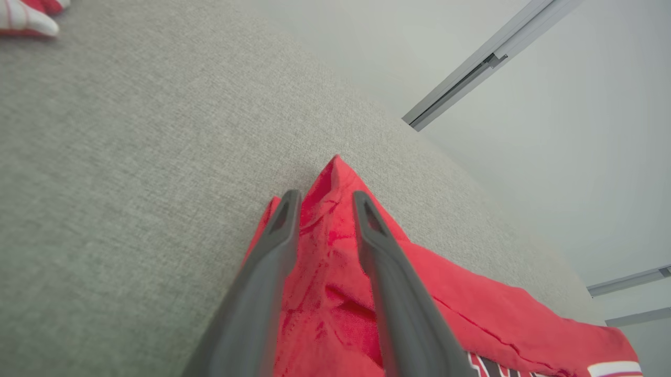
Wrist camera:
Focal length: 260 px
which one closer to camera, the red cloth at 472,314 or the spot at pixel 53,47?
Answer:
The spot at pixel 53,47
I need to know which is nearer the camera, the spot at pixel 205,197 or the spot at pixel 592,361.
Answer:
The spot at pixel 205,197
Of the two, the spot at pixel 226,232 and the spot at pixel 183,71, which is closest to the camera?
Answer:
The spot at pixel 226,232
